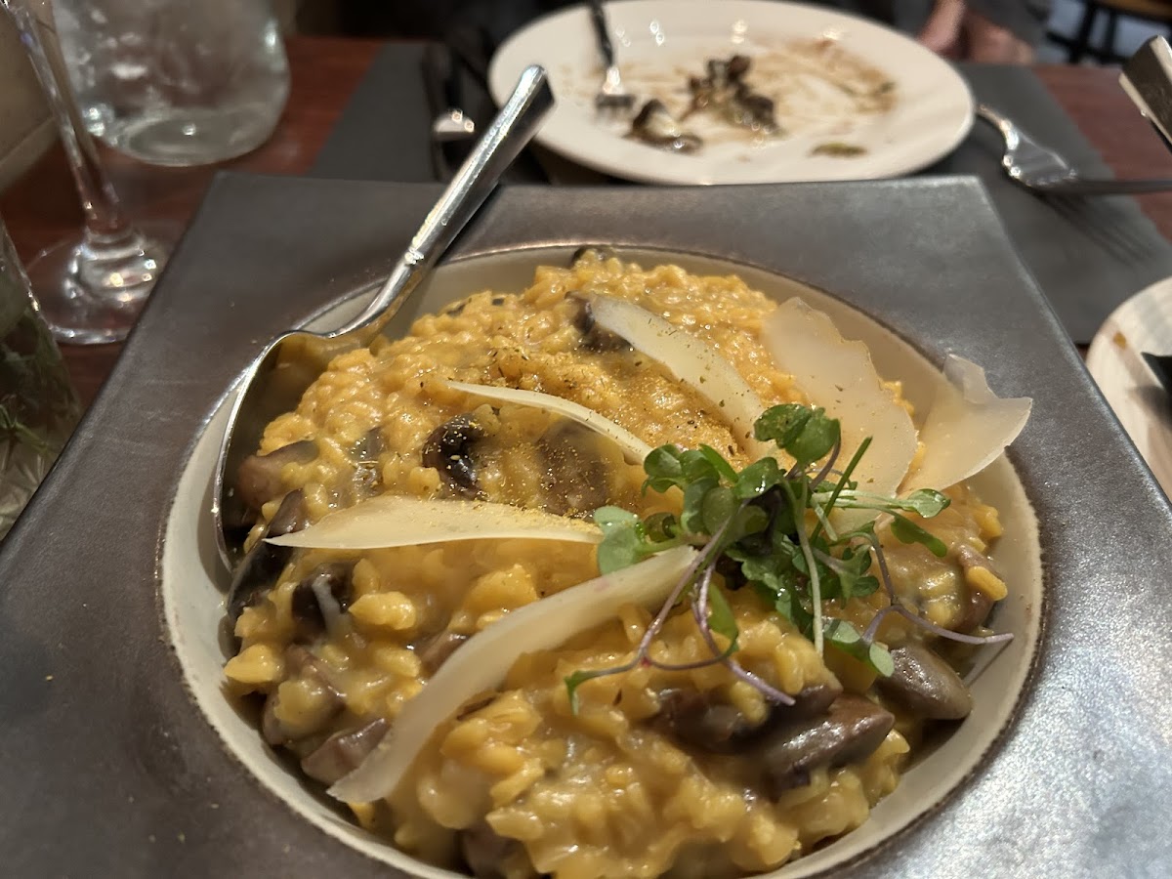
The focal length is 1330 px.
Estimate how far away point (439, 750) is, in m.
0.246
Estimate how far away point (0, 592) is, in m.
0.261
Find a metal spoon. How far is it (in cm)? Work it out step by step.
Location: (314, 347)
Opposite edges: (212, 516), (546, 76)
Size in pixels = √((546 - 212)² + (516 - 76)²) = 552 px
True size ≈ 14.0 cm
Distance = focal length × true size / size in pixels = 1330 × 14.0 / 552 = 33.7 cm
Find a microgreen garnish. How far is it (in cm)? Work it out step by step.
Location: (769, 544)
Opposite edges: (600, 551), (941, 540)
Size in pixels = √((941 - 600)² + (551 - 540)²) = 341 px
True size ≈ 6.6 cm
Distance = focal length × true size / size in pixels = 1330 × 6.6 / 341 = 25.7 cm
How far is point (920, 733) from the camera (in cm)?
27.1
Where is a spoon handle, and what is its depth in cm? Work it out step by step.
Location: (461, 198)
Opposite edges: (362, 336), (547, 78)
Size in pixels = √((547 - 362)² + (336 - 78)²) = 317 px
True size ≈ 8.6 cm
Distance = focal length × true size / size in pixels = 1330 × 8.6 / 317 = 36.1 cm
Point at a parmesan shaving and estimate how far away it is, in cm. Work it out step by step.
Location: (502, 655)
Opposite edges: (329, 789), (688, 546)
Size in pixels = √((688 - 329)² + (789 - 546)²) = 434 px
True size ≈ 8.0 cm
Distance = focal length × true size / size in pixels = 1330 × 8.0 / 434 = 24.5 cm
